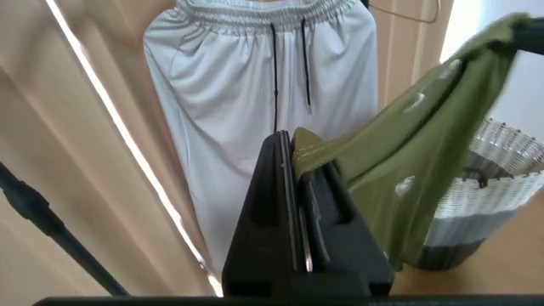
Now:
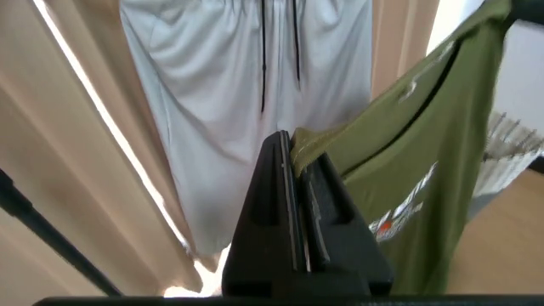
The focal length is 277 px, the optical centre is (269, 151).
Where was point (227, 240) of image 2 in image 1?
hidden
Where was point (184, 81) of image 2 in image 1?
[202, 106]
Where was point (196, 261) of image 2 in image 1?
[211, 276]
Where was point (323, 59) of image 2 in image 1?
[331, 85]
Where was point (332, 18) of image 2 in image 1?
[339, 48]
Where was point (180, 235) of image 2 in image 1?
[196, 250]
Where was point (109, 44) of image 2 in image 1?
[133, 74]
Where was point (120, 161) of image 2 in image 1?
[141, 180]
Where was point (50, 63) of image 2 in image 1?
[82, 94]
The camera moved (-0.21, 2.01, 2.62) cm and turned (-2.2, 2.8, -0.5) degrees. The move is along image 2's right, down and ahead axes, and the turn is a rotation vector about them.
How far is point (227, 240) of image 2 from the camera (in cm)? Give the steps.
Same point in image 1: hidden, so can't triangulate
Depth by eye ~ 87.2 cm
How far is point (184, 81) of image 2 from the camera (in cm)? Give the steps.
Same point in image 1: (202, 106)
Lens distortion: small
Corrected for the turn = (202, 106) rotated by (2.2, -2.8, 0.5) degrees = (187, 94)
Shift in y = 94 - 81 = 13 px
Pixels from centre = 94 - 151 = -57 px
Depth = (focal length * move down - pixels from centre * move ahead) / shift = (277 * 2.01 - (-57) * 2.62) / 13 = (556.77 - (-149.34)) / 13 = 706.11 / 13 = 54.3 cm
